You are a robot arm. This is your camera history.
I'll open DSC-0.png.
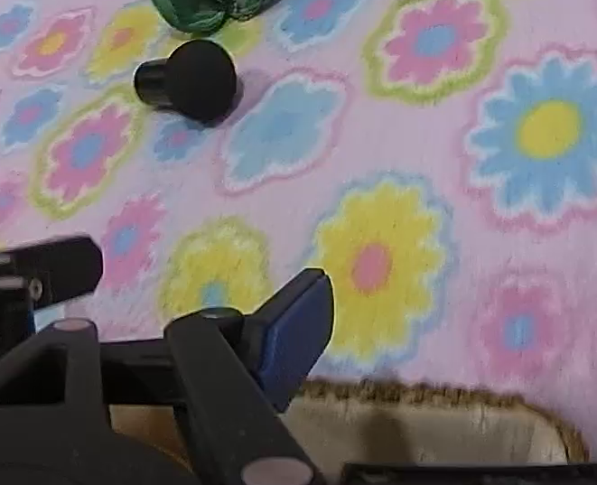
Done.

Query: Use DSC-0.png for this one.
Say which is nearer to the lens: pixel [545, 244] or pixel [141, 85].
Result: Pixel [545, 244] is closer.
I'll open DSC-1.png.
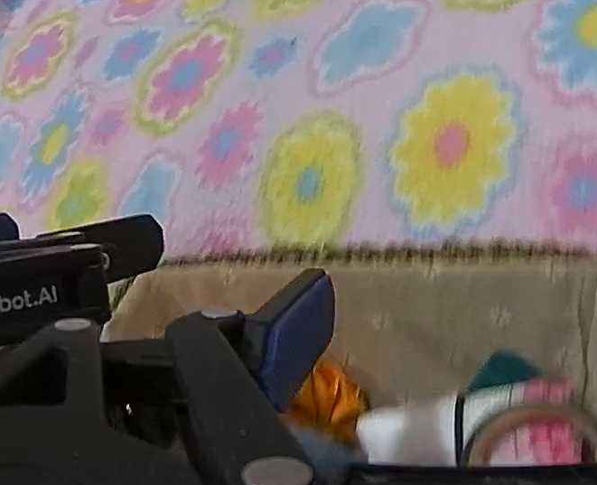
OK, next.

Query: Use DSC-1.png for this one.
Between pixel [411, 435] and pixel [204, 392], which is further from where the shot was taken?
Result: I'd go with pixel [411, 435].
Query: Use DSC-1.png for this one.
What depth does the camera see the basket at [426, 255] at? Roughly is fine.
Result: Somewhere near 26cm.
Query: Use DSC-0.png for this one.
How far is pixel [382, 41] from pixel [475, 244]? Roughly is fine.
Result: 13cm
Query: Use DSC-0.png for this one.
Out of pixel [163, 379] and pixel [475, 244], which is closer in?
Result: Pixel [163, 379] is in front.
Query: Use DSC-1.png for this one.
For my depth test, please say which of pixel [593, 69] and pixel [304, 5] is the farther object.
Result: Pixel [304, 5] is further away.
